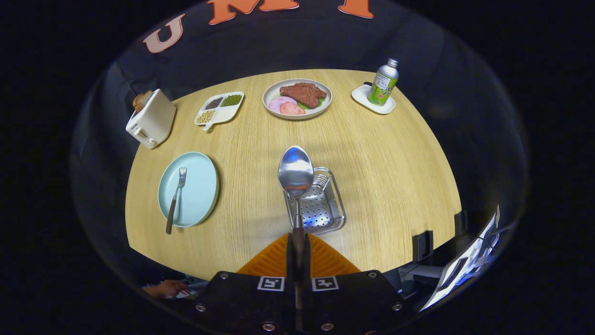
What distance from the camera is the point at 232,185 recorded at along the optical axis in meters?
0.326

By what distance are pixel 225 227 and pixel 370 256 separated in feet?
1.003

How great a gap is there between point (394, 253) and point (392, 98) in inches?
20.96

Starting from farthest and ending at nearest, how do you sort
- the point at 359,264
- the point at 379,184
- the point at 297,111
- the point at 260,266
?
the point at 297,111
the point at 379,184
the point at 359,264
the point at 260,266

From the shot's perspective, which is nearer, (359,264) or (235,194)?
(359,264)

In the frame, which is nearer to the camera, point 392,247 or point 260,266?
point 260,266

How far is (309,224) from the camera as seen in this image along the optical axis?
0.876 ft

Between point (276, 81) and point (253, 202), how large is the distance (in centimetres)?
50.2

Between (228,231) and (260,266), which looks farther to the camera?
(228,231)

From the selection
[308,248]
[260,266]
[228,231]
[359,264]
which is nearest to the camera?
[260,266]

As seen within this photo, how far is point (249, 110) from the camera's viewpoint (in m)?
0.435

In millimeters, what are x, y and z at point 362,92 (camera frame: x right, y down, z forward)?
(214, -286, 434)

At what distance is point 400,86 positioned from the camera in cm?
60.9

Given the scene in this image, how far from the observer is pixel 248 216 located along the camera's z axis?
0.293m

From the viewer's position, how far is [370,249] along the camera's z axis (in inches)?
9.65

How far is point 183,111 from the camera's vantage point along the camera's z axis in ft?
1.585

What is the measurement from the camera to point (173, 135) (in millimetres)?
423

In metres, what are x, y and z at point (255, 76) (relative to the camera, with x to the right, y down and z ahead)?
(-0.180, -0.450, 0.550)

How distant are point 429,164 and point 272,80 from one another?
24.60 inches

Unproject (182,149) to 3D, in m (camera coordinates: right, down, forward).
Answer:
(-0.356, -0.066, 0.388)

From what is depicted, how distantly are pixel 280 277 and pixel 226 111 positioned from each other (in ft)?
1.610

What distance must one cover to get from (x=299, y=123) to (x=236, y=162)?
0.631ft

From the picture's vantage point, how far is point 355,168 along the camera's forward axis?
327mm
